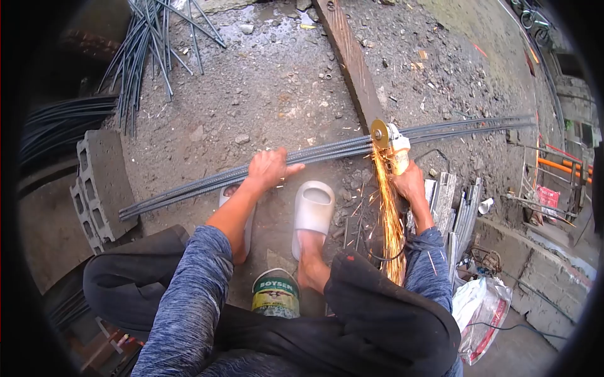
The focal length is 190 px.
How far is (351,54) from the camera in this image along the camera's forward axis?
1.576 ft

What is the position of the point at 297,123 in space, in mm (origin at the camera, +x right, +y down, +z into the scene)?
(-45, -202, 564)

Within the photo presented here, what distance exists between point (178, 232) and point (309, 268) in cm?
34.3

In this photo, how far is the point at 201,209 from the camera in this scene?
1.891 feet

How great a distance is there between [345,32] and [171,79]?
605mm

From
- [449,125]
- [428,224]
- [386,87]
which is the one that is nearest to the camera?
[428,224]

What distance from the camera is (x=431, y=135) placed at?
649 millimetres

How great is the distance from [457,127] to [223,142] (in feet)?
3.13

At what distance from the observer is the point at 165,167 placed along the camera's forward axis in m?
0.52

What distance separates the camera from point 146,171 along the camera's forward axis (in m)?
0.51

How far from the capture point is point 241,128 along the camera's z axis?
544 millimetres

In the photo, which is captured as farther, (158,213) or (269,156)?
(158,213)

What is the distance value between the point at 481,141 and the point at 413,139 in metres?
0.50

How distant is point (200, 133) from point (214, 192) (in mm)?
199

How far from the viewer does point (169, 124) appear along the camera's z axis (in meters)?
0.49

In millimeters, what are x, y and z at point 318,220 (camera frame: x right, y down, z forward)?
(19, 93, 582)

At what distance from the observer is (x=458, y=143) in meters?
0.68

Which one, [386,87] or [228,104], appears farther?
[386,87]

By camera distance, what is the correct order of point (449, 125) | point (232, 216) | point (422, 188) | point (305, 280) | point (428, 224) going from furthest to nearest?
point (449, 125) > point (305, 280) > point (422, 188) > point (428, 224) > point (232, 216)

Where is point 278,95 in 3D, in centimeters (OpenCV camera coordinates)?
(-10.3, -29.0, 54.2)

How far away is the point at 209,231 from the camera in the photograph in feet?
0.93

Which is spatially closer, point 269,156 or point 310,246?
point 269,156

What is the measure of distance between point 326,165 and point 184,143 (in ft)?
1.56
